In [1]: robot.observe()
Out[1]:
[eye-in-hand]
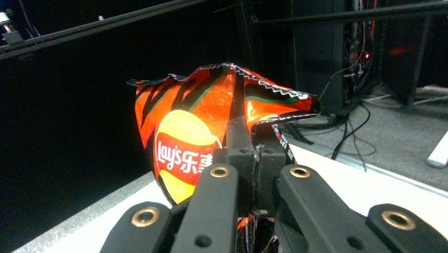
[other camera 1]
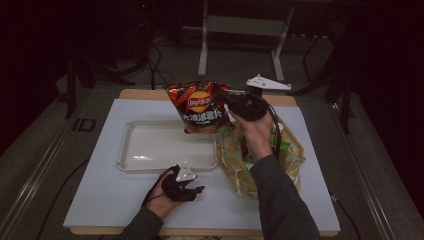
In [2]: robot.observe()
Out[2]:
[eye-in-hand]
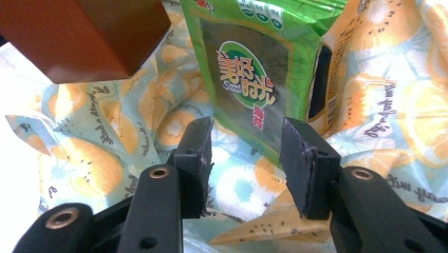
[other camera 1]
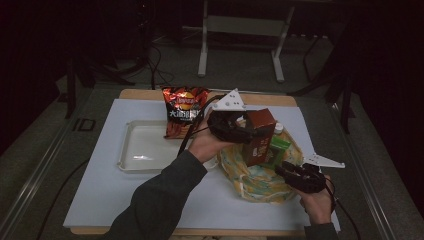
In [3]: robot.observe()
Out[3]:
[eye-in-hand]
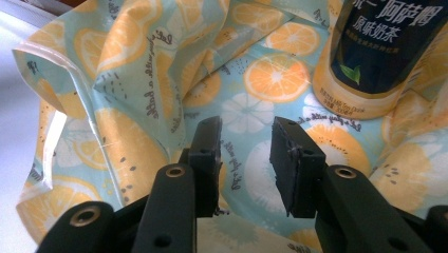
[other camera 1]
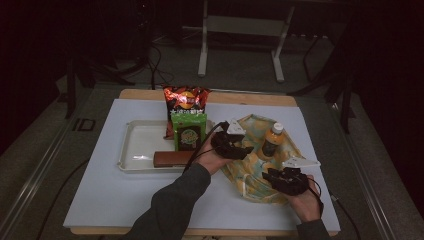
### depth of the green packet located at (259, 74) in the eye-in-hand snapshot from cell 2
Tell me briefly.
13.8 cm.

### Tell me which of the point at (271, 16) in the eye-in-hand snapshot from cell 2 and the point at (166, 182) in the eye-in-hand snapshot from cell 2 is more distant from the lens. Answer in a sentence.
It would be the point at (271, 16) in the eye-in-hand snapshot from cell 2.

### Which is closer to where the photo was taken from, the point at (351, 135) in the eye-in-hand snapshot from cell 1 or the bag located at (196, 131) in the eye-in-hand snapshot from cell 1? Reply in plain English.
Going with the bag located at (196, 131) in the eye-in-hand snapshot from cell 1.

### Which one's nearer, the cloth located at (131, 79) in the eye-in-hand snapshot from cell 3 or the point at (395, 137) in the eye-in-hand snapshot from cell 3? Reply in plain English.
The cloth located at (131, 79) in the eye-in-hand snapshot from cell 3, it seems.

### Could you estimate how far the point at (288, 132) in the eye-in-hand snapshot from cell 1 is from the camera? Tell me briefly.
Approximately 162.4 cm.

